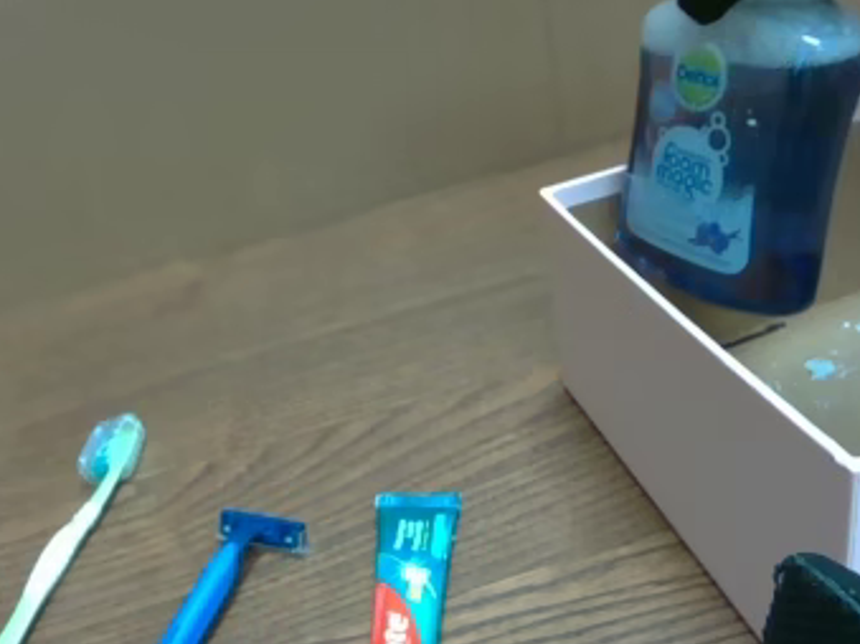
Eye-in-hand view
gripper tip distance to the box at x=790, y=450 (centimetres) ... 15.5
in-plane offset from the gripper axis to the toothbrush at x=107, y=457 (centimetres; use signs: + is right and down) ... (-13.3, 18.2)
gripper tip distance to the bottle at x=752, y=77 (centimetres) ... 22.4
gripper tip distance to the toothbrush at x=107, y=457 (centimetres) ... 34.4
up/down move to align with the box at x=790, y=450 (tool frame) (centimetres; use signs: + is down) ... 5.5
